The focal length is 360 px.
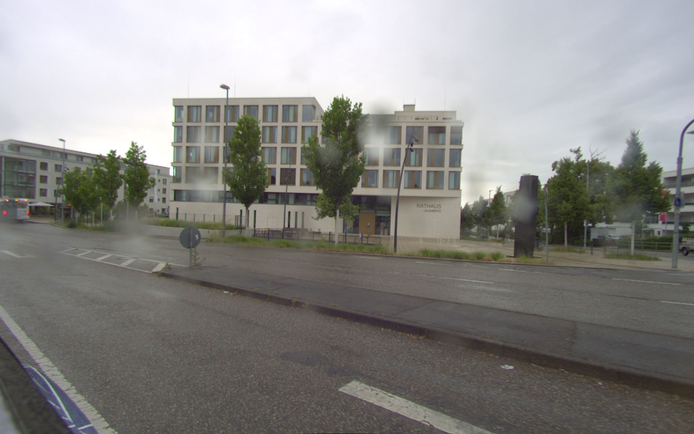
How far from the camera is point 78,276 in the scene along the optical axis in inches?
377

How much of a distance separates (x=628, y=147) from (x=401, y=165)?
3349 centimetres

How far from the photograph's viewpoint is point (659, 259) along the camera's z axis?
21.3m

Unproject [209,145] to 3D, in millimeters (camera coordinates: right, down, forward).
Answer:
(-21519, -11124, 58951)

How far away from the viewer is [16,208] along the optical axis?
47359 mm

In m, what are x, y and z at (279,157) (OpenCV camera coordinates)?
(-9.80, -8.97, 57.27)

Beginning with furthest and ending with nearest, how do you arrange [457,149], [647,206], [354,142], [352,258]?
[457,149], [647,206], [354,142], [352,258]

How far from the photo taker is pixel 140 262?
12.6 metres

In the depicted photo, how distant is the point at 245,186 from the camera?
22365 millimetres

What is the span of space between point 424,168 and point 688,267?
130ft

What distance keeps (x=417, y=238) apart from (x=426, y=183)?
8240 mm

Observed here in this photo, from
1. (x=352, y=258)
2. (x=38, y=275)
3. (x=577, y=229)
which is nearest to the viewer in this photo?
(x=38, y=275)

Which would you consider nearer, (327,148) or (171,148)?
(327,148)

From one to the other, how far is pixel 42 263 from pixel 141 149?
20736mm

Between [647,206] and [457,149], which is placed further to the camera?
[457,149]

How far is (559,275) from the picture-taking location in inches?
405

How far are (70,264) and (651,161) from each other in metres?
29.6

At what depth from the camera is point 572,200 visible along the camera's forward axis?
29.3m

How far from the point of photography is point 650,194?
21196 millimetres

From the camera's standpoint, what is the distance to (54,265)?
38.9ft

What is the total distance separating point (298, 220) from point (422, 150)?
72.2 feet

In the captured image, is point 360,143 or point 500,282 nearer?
point 500,282

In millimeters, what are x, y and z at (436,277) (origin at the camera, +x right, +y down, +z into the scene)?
(2505, 1581, 9532)
